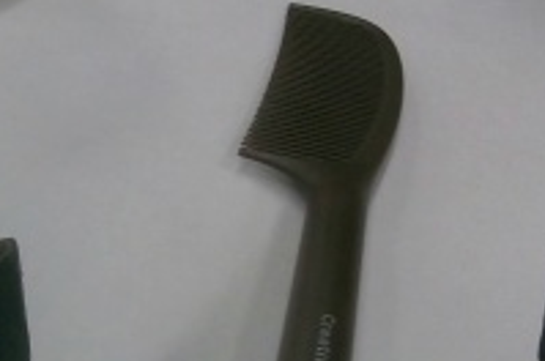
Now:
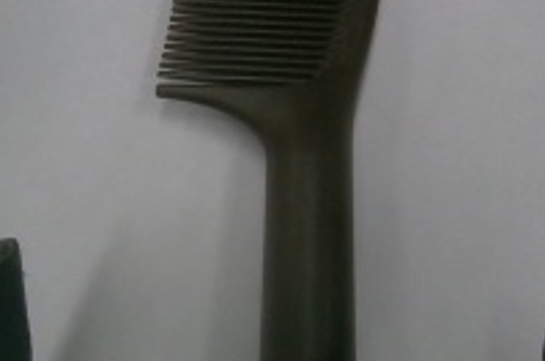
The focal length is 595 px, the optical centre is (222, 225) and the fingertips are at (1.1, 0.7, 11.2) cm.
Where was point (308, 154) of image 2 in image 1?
[334, 202]
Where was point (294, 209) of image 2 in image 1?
[322, 233]
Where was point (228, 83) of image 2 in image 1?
[288, 154]
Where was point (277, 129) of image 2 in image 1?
[317, 187]
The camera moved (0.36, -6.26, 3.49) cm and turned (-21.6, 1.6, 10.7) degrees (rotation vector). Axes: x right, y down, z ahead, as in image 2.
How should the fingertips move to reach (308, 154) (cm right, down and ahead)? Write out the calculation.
Match in image 1: (334, 202)
Lens distortion: small
Without the rotation = (334, 202) rotated by (21.6, -1.6, -10.7) degrees = (298, -57)
Shift in y = -57 − 154 = -211 px
Pixels from centre = -57 − 225 = -282 px
Depth = (focal length × move down − pixels from centre × move ahead) ÷ shift = (595 × (-6.26) − (-282) × 3.49) ÷ (-211) = (-3724.7 − (-984.18)) ÷ (-211) = -2740.52 ÷ (-211) = 13.0 cm
Right of the camera = (x − centre x) × depth ÷ focal length = (308 − 222) × 13.0 ÷ 595 = 1.9 cm
Down from the camera = (y − centre y) × depth ÷ focal length = (154 − 225) × 13.0 ÷ 595 = -1.6 cm
Offset = (right, down, depth) − fingertips = (1.9, -1.6, 13.0) − (1.1, 0.7, 11.2) = (0.8, -2.3, 1.8) cm
If I closed now, would that point be between the fingertips? no
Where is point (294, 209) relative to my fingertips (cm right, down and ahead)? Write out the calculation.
Match in image 1: (322, 233)
Lens distortion: small
Without the rotation = (322, 233) rotated by (21.6, -1.6, -10.7) degrees = (289, -19)
Shift in y = -19 − 209 = -228 px
Pixels from centre = -19 − 225 = -244 px
Depth = (focal length × move down − pixels from centre × move ahead) ÷ shift = (595 × (-6.26) − (-244) × 3.49) ÷ (-228) = (-3724.7 − (-851.56)) ÷ (-228) = -2873.14 ÷ (-228) = 12.6 cm
Right of the camera = (x − centre x) × depth ÷ focal length = (294 − 222) × 12.6 ÷ 595 = 1.5 cm
Down from the camera = (y − centre y) × depth ÷ focal length = (209 − 225) × 12.6 ÷ 595 = -0.3 cm
Offset = (right, down, depth) − fingertips = (1.5, -0.3, 12.6) − (1.1, 0.7, 11.2) = (0.4, -1.0, 1.4) cm
If I closed now, would that point be between the fingertips? no
